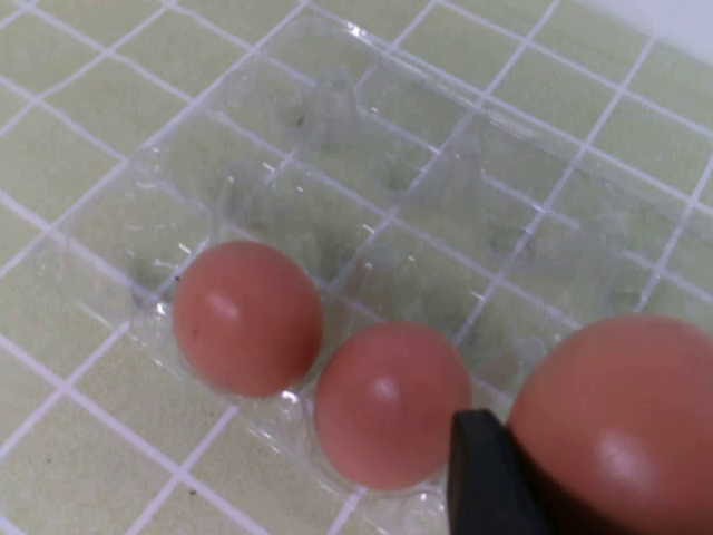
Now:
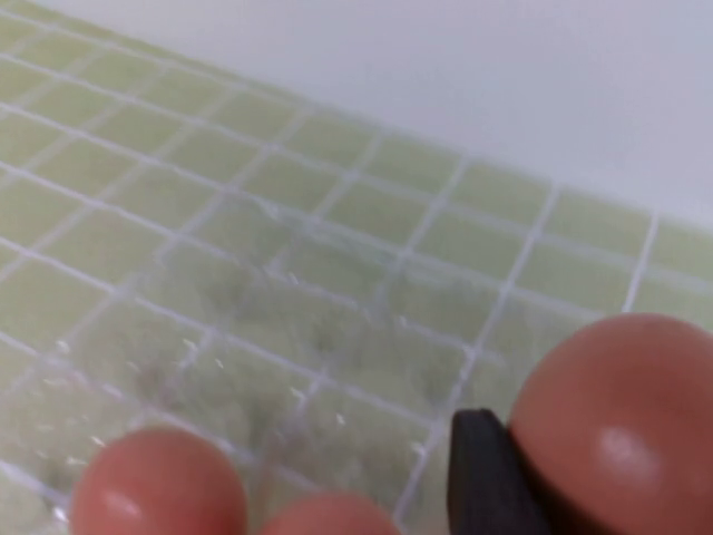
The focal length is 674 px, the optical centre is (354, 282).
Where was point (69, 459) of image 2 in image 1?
[156, 261]
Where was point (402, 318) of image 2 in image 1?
[476, 166]
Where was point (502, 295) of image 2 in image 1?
[579, 155]
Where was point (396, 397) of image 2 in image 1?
[461, 244]
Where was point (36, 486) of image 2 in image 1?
[124, 281]
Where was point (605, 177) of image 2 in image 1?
[706, 39]
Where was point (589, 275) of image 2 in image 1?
[670, 143]
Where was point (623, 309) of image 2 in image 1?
[697, 182]
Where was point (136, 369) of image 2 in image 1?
[216, 185]
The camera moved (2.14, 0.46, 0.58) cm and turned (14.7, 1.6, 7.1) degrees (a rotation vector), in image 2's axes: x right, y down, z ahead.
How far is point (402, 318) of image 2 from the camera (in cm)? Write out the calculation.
In image 1: (476, 166)
Lens distortion: small
Corrected for the turn = (476, 166) rotated by (-14.7, -1.6, -7.1) degrees = (451, 327)
Disparity in x = 451 - 402 = 49 px
Pixels from centre = 451 - 354 = 97 px
Depth = (focal length · move right - pixels from centre · move ahead) / disparity = (674 · 2.14 - 97 · 0.58) / 49 = (1442.36 - 56.26) / 49 = 1386.1 / 49 = 28.3 cm
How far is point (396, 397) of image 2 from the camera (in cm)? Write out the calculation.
In image 1: (461, 244)
Lens distortion: small
Corrected for the turn = (461, 244) rotated by (-14.7, -1.6, -7.1) degrees = (449, 406)
Disparity in x = 449 - 396 = 53 px
Pixels from centre = 449 - 354 = 95 px
Depth = (focal length · move right - pixels from centre · move ahead) / disparity = (674 · 2.14 - 95 · 0.58) / 53 = (1442.36 - 55.1) / 53 = 1387.26 / 53 = 26.2 cm
